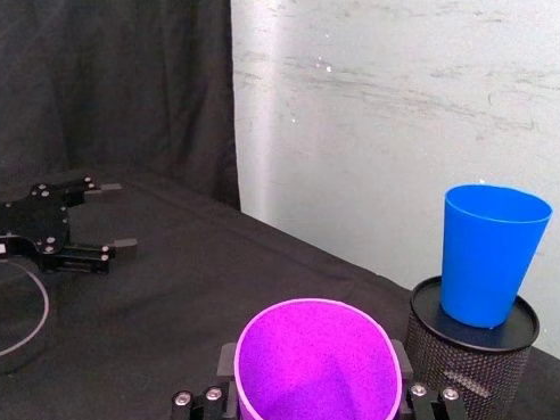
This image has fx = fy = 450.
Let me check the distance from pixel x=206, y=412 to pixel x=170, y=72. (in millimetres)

846 mm or so.

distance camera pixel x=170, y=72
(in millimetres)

It's roughly 884 mm from the lens.

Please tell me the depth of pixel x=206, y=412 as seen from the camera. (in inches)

Close to 5.2 in.

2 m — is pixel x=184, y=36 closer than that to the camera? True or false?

true

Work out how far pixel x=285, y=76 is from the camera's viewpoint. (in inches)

36.7 in.

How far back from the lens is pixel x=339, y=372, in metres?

Depth: 0.162 m.

